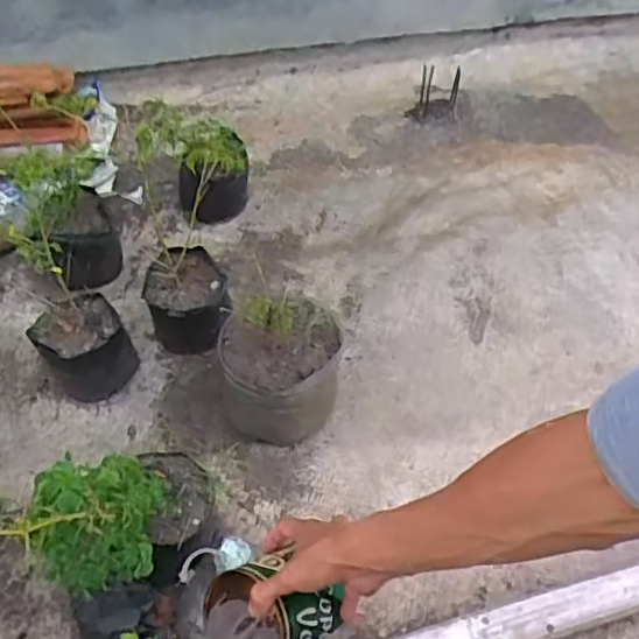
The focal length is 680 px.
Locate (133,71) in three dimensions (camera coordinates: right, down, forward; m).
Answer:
(-0.593, -0.790, 2.173)

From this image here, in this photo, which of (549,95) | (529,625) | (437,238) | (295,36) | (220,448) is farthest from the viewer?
(549,95)

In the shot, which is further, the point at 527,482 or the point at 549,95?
the point at 549,95

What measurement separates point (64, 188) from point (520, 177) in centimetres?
127.1

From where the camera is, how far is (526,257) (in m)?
1.83

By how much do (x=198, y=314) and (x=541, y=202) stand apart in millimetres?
1047

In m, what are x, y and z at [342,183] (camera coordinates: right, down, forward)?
(0.067, -0.401, 2.013)

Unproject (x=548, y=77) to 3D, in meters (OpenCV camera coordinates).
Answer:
(0.799, -0.844, 2.378)

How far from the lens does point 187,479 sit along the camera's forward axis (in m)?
1.19

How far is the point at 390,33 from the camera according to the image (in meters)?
2.20

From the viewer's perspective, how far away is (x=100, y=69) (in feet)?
7.03

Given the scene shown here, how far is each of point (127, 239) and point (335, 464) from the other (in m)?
0.86

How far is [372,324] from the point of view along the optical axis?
167.0 centimetres

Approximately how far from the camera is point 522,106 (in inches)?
91.29

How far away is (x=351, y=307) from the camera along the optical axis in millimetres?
1692

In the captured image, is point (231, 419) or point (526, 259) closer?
point (231, 419)

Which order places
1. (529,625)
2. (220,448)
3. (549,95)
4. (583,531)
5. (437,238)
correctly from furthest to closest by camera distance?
1. (549,95)
2. (437,238)
3. (220,448)
4. (529,625)
5. (583,531)

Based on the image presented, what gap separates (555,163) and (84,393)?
148.4 centimetres

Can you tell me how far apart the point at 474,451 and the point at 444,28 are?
4.709 ft

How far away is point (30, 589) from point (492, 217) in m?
1.45

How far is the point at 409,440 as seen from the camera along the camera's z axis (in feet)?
5.00

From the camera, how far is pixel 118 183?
6.240ft

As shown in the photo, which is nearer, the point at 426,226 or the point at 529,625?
the point at 529,625
